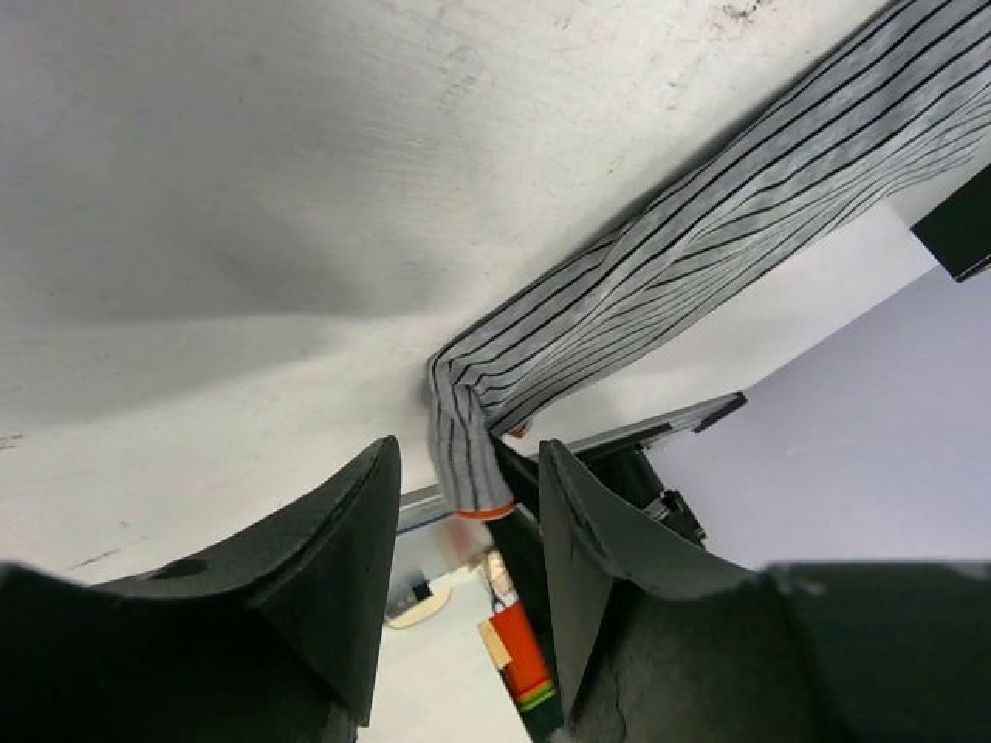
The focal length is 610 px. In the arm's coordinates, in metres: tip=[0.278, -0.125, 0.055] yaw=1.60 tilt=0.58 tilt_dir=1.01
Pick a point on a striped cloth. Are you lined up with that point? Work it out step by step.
Striped cloth: pixel (892, 112)
Where the gripper would land: (395, 302)
Gap right in the picture ~ 0.152 m
Gap up in the picture ~ 0.010 m
Picture right, in the arm's axes = (cos(yaw), sin(yaw)) = (cos(1.60), sin(1.60)) = (-0.029, 1.000)
Picture up, in the arm's axes = (-sin(yaw), cos(yaw)) = (-1.000, -0.029)
Move = gap right * picture right + gap up * picture up = 0.152 * (-0.029, 1.000) + 0.010 * (-1.000, -0.029) = (-0.014, 0.152) m
Target = tip + move = (0.278, -0.125) + (-0.014, 0.152) = (0.264, 0.027) m
Distance to move = sqrt((-0.014)**2 + 0.152**2) = 0.153 m
Lined up (within 0.02 m)? 0.153 >= 0.02, so no
